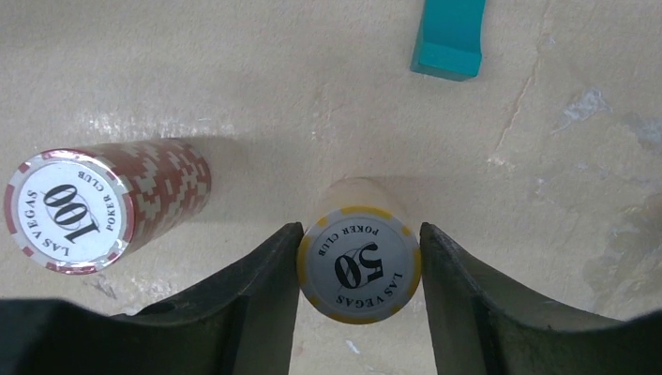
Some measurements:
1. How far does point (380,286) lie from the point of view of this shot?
13 centimeters
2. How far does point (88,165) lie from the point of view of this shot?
13 centimeters
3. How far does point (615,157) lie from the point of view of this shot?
18 centimeters
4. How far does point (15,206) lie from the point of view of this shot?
13 centimeters
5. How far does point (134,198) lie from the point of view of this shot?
13 centimeters
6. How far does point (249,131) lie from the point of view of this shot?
19 centimeters
